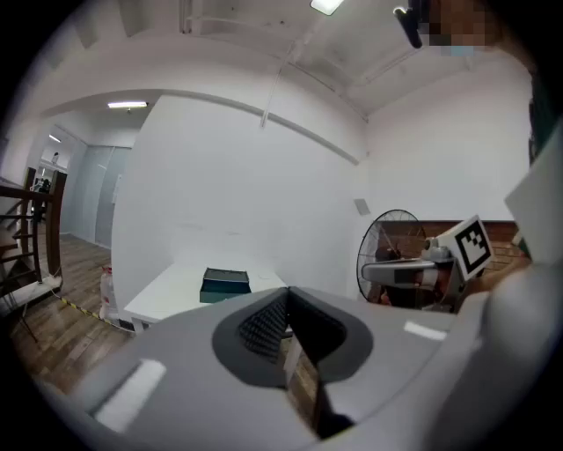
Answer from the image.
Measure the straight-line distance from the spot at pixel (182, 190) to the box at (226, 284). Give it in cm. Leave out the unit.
70.6
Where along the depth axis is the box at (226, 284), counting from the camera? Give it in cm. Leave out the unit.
60.8
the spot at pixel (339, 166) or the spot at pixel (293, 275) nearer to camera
spot at pixel (293, 275)
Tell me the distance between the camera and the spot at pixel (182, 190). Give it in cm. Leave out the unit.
78.3
